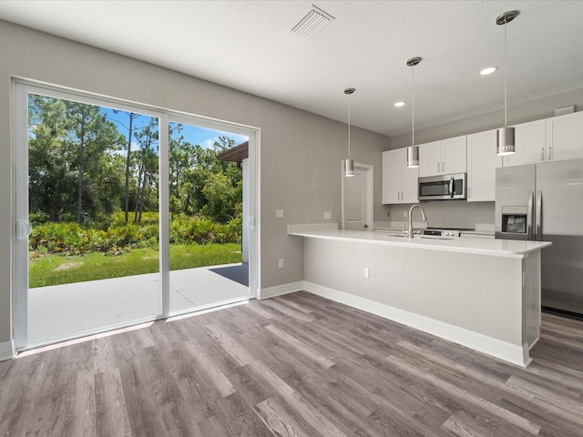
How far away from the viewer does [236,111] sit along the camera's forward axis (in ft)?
11.3

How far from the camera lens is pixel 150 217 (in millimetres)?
2969

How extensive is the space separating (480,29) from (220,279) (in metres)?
3.88

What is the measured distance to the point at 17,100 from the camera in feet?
7.57

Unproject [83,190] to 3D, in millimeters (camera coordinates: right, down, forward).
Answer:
(-1970, -263, 2635)

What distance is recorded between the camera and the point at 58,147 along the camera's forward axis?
251 centimetres

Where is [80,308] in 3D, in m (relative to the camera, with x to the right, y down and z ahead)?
(-2.06, 0.88, 2.72)

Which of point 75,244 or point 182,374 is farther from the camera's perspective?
point 75,244

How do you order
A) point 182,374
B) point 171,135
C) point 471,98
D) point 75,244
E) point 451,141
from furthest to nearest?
point 451,141, point 471,98, point 171,135, point 75,244, point 182,374

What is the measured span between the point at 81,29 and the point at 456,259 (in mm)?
3754

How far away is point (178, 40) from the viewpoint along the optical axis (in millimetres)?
2436

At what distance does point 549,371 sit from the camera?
6.54 ft

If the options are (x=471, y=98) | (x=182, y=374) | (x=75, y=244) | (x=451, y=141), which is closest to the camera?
(x=182, y=374)

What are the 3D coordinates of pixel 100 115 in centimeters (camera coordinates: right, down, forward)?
(-185, -100, 270)

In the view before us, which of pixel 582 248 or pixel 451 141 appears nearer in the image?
pixel 582 248

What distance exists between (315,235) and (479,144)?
277cm

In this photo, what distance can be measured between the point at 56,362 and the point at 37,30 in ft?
8.84

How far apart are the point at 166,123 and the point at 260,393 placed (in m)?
2.76

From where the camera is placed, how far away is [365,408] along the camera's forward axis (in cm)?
165

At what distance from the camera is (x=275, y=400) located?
67.9 inches

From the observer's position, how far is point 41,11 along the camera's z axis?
82.2 inches

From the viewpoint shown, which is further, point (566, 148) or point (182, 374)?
point (566, 148)

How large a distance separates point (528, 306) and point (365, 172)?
3325 millimetres
